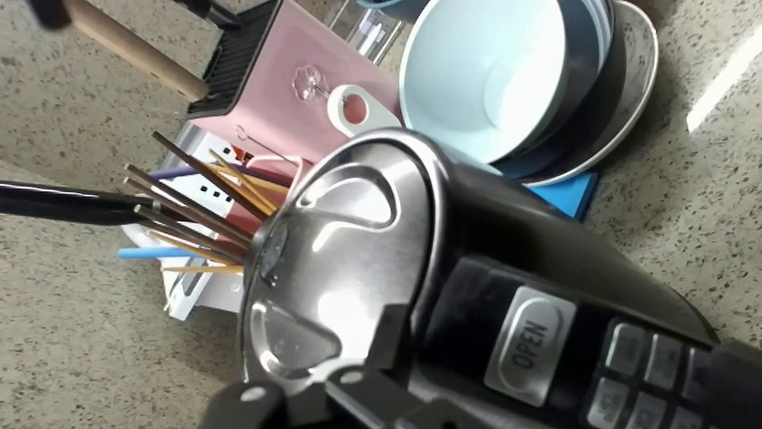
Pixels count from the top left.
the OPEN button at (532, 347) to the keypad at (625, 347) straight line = 1.0 inches
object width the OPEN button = 0.7 inches
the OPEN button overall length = 1.2 inches
